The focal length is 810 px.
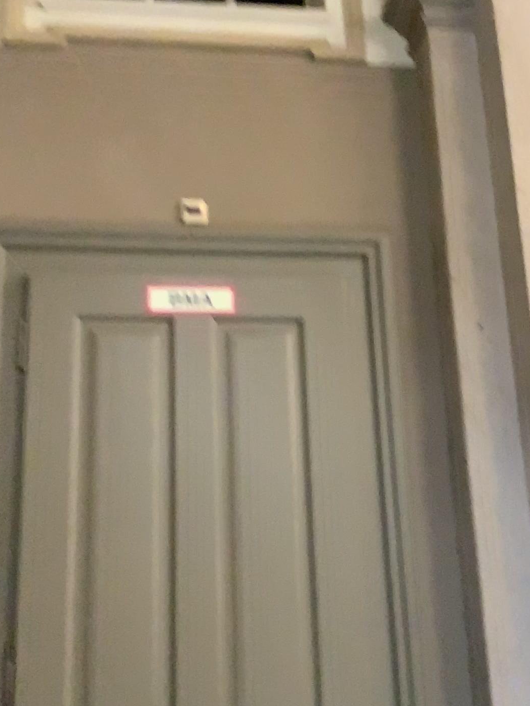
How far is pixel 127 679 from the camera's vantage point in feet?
7.67

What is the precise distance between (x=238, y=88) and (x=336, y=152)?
44 cm

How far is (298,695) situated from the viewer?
7.75 ft

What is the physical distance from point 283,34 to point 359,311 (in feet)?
3.85

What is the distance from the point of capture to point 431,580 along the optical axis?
2.58m

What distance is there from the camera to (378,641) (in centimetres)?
246

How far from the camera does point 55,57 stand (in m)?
3.06

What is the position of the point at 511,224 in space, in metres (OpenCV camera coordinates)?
(0.81, -0.42, 2.69)

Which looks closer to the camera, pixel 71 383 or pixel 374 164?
pixel 71 383

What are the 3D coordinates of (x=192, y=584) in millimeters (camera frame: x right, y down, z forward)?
(-219, 700, 2433)

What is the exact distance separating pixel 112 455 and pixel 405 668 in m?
1.11

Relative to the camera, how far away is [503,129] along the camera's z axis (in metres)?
2.80

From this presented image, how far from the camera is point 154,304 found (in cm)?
268

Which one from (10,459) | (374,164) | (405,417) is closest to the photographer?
(10,459)

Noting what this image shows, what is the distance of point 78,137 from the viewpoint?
297 centimetres

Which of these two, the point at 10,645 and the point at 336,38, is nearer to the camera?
the point at 10,645

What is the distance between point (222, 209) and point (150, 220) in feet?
0.85

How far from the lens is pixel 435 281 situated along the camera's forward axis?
2846 mm

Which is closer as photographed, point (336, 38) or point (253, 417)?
point (253, 417)

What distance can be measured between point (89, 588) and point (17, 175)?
1.44 metres

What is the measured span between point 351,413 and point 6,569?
116 centimetres

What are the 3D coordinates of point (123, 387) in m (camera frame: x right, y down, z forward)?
(-0.45, 0.11, 2.60)

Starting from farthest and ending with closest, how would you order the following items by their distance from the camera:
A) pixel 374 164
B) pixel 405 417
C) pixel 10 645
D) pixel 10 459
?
pixel 374 164, pixel 405 417, pixel 10 459, pixel 10 645
